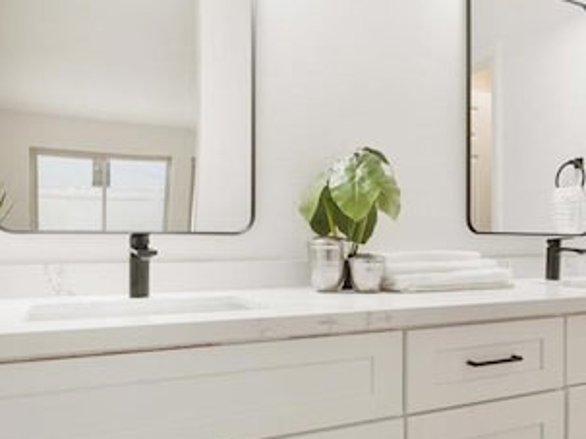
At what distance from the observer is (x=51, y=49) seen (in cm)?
159

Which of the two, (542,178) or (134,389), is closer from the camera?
(134,389)

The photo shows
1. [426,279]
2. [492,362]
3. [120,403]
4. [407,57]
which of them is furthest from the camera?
[407,57]

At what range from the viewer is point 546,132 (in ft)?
7.22

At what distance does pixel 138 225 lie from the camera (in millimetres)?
1639

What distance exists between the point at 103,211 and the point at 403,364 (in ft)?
2.80

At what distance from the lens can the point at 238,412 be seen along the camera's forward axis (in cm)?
108

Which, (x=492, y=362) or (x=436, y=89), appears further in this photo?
(x=436, y=89)

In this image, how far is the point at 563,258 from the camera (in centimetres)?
226

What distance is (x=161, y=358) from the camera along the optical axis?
1.03m

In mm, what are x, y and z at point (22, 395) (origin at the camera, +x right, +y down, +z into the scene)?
(-391, 260, 956)

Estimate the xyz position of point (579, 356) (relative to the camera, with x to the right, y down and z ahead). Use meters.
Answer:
(0.70, 0.34, 1.42)

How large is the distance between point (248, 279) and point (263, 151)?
365 mm

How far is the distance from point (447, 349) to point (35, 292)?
0.96 m

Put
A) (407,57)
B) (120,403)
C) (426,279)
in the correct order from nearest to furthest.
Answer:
1. (120,403)
2. (426,279)
3. (407,57)

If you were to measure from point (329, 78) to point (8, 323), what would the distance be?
3.79 feet

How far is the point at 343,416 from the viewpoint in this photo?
116 cm

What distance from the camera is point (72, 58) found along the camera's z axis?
161 centimetres

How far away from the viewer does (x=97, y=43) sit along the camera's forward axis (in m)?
1.63

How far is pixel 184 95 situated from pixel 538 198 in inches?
51.4

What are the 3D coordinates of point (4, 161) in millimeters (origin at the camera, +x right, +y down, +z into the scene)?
(-663, -133, 1550)

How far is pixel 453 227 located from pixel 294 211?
579mm

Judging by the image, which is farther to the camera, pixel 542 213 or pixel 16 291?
pixel 542 213
